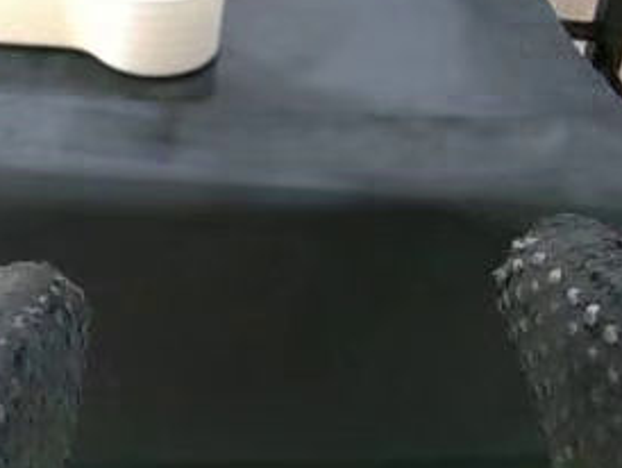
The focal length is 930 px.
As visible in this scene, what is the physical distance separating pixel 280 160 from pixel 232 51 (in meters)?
0.078

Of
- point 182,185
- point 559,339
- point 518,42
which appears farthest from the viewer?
point 518,42

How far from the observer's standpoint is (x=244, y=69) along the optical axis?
0.372 m

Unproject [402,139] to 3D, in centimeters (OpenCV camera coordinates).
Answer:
(3.4, -3.5, 34.4)

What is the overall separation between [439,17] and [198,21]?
0.427 feet

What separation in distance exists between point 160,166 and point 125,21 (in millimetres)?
64

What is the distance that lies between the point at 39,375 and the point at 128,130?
25.6 cm

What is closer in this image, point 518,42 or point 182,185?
point 182,185

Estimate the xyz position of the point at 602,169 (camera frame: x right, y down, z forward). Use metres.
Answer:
(0.105, -0.024, 0.342)

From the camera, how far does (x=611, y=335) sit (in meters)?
0.082

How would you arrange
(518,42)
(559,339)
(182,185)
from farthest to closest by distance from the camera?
(518,42), (182,185), (559,339)

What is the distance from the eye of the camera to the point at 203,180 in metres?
0.315

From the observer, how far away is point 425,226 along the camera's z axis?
1.058ft

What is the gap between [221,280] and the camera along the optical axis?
12.87 inches

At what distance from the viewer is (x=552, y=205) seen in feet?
1.079

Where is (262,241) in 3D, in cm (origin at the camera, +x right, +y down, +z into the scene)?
(-1.7, 0.3, 31.9)

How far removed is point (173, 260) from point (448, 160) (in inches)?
4.13

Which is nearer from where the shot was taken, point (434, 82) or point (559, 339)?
point (559, 339)

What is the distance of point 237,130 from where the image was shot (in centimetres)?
33.8

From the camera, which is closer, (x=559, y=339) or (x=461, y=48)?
(x=559, y=339)

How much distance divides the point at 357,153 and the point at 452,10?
0.131 metres

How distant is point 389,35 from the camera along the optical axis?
40.8 centimetres

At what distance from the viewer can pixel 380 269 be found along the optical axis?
329 millimetres
